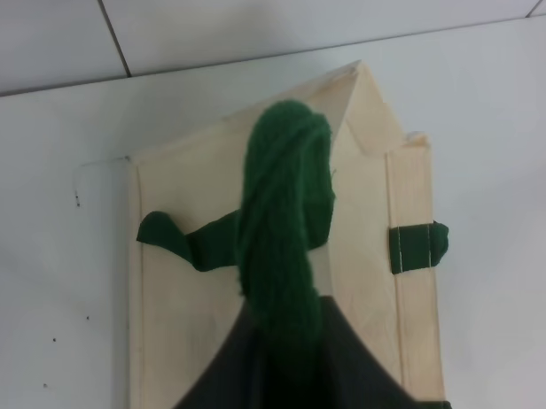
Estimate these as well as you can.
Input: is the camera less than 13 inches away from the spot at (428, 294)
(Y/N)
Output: N
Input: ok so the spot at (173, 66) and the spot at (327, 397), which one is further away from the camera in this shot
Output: the spot at (173, 66)
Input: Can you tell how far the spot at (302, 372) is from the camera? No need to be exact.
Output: about 4 inches
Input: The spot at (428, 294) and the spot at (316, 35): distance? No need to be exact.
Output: about 10 inches
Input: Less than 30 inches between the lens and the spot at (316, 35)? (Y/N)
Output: Y
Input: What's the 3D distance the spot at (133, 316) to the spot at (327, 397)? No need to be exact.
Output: about 15 inches
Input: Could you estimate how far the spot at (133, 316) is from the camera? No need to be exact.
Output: about 17 inches
